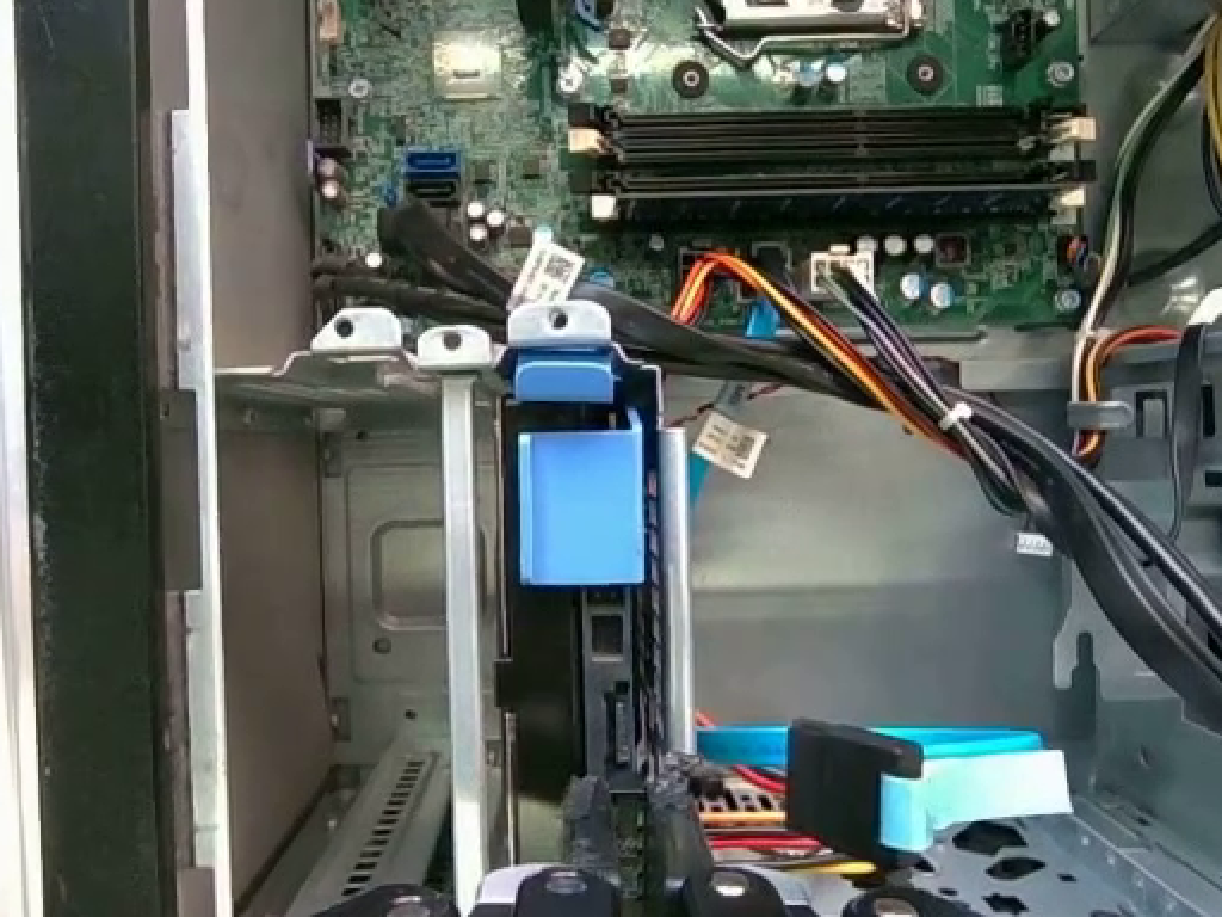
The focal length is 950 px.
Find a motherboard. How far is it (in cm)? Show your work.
Position in the image: (805, 70)
Opposite edges: (316, 97), (1082, 97)
Apparent size = 1082 - 316 = 766 px
Real size ≈ 24.5 cm
Distance from the camera = focal length * real size / apparent size = 950 * 24.5 / 766 = 30.4 cm
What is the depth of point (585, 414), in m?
0.164
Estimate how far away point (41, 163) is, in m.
0.142
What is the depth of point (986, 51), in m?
0.301
